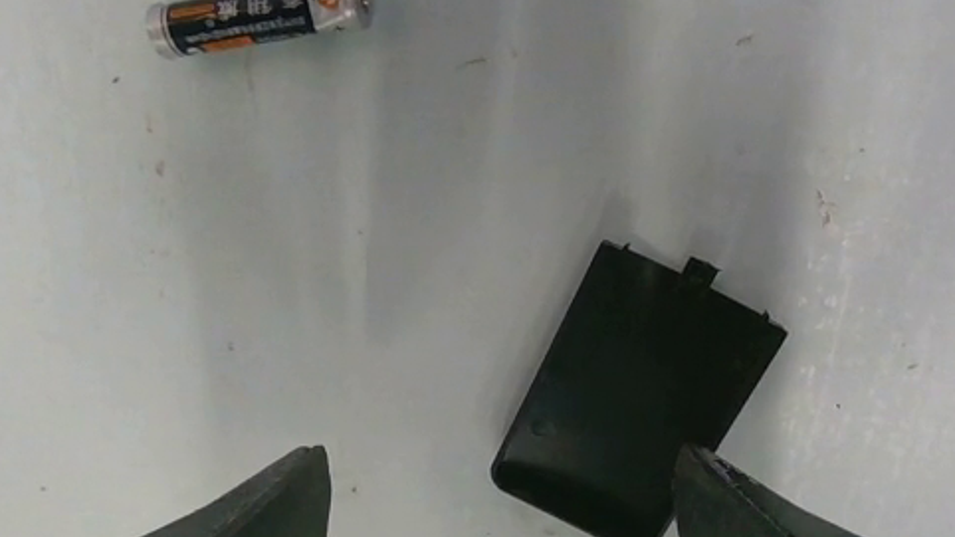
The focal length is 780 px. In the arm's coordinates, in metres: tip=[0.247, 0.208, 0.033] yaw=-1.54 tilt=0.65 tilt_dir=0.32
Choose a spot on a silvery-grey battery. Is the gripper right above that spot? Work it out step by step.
Silvery-grey battery: pixel (284, 10)
Where the gripper would land: (519, 433)
Gap right in the picture ≈ -0.041 m
Gap up in the picture ≈ 0.083 m
Picture right, in the arm's axes = (cos(yaw), sin(yaw)) = (cos(-1.54), sin(-1.54)) = (0.031, -1.000)
Picture up, in the arm's axes = (-sin(yaw), cos(yaw)) = (1.000, 0.031)
Move = gap right × picture right + gap up × picture up = -0.041 × (0.031, -1.000) + 0.083 × (1.000, 0.031) = (0.082, 0.044) m
Target = tip + move = (0.247, 0.208) + (0.082, 0.044) = (0.329, 0.252) m
Distance to move = √(0.082² + 0.044²) = 0.093 m
Lined up (within 0.02 m)? 0.093 ≥ 0.02, so no
